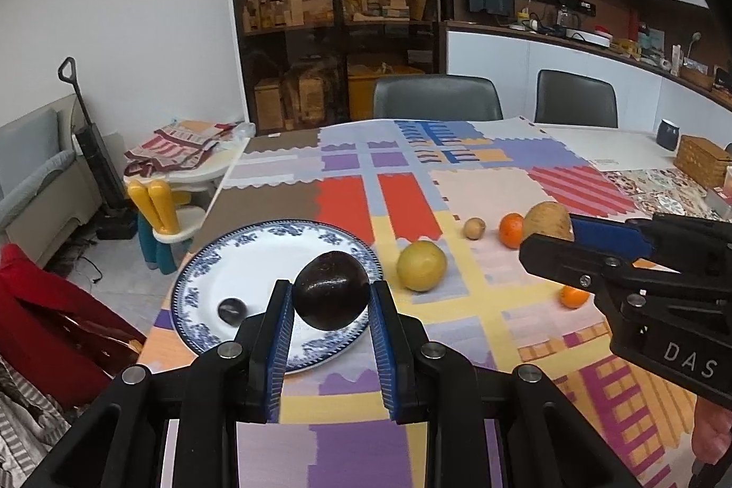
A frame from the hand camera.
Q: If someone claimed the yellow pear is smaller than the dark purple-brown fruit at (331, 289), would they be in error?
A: yes
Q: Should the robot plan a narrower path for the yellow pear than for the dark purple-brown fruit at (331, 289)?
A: no
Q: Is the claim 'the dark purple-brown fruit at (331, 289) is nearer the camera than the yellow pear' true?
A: yes
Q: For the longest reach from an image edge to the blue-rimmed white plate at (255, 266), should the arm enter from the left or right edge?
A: right
